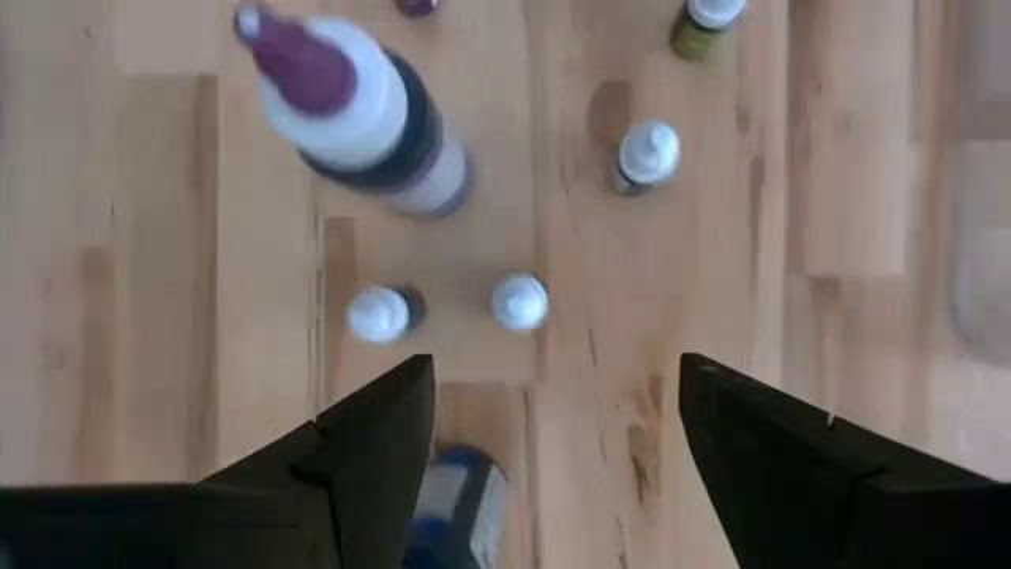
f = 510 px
Query: Using depth, how far is the small white-capped bottle at (x=520, y=301) from the blue bottle at (x=466, y=504)?
Result: It comes to 6.3cm.
Query: Estimate how far the taller purple-tipped bottle at (x=356, y=108) lies from the twin at (x=381, y=313) in the physical scene.
Result: About 7.4cm.
Query: Find the true width of the small white-capped bottle at (x=520, y=301).
Result: Best guess: 1.8cm.
